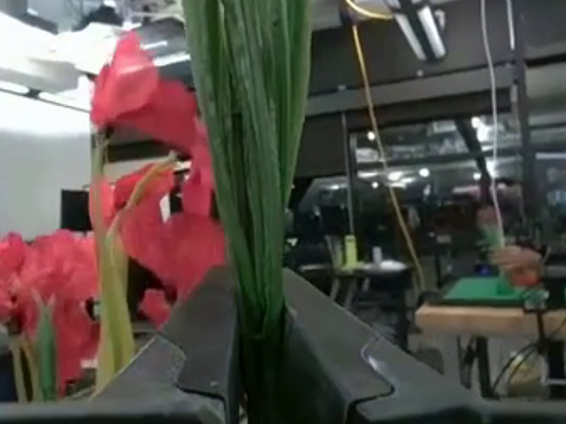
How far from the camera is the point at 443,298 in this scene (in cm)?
217.8

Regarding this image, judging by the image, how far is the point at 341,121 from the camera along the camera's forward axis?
16.448 feet

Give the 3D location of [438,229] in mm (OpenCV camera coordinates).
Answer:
(1245, 140, 4689)

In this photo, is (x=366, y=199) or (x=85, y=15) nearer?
(x=85, y=15)

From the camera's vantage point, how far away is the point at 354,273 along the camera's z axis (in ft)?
13.818

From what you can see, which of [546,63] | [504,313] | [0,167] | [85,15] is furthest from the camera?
[546,63]

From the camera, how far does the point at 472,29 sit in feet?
15.727

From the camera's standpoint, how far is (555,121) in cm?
457.5

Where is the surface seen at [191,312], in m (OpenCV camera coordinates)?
(-0.014, 0.015, 0.083)

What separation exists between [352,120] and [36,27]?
279.2 cm

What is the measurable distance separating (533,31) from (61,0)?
372.4 cm

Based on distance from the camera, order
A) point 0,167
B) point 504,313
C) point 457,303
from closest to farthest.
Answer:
1. point 504,313
2. point 457,303
3. point 0,167

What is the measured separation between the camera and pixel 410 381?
66mm

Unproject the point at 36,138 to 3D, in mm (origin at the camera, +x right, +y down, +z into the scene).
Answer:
(-2038, -607, 4250)

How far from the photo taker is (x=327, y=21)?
477.9cm

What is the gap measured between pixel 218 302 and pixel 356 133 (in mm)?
4993

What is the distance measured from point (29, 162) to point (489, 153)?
374.0cm

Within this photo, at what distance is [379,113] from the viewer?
16.267ft

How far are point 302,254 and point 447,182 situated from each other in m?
1.346

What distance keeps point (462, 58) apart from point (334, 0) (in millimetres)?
1205

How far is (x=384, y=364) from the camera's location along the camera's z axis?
7.0 centimetres

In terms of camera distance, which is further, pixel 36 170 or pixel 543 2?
pixel 543 2

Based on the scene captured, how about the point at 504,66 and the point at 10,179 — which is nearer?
the point at 10,179
